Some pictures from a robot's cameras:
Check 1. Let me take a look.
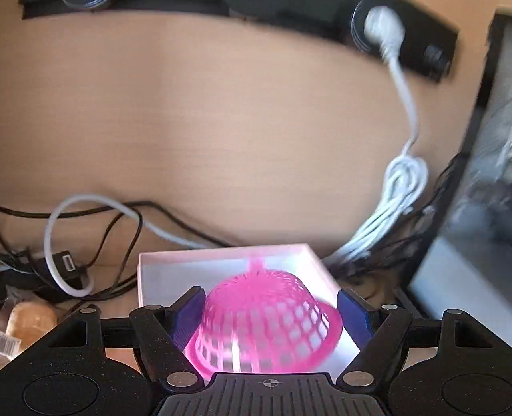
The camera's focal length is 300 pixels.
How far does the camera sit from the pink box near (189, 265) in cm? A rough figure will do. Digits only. 30
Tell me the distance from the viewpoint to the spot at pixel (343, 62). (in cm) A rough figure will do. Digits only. 28
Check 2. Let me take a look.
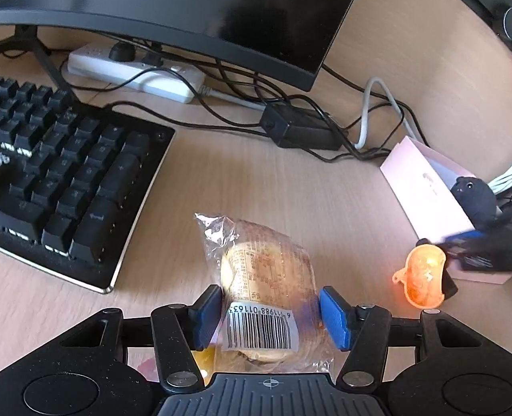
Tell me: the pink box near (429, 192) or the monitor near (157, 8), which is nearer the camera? monitor
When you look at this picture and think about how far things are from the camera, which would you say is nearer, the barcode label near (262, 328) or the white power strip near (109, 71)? barcode label
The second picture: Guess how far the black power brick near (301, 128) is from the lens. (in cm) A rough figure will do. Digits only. 33
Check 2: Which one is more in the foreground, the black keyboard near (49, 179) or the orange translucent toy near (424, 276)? black keyboard
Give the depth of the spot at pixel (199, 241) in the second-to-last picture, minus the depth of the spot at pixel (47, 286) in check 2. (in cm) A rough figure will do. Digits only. 21
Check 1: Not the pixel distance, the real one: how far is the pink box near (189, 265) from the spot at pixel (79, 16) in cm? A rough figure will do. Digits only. 28
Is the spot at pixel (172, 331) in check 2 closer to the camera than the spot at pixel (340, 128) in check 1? yes
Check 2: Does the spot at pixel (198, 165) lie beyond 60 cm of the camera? no
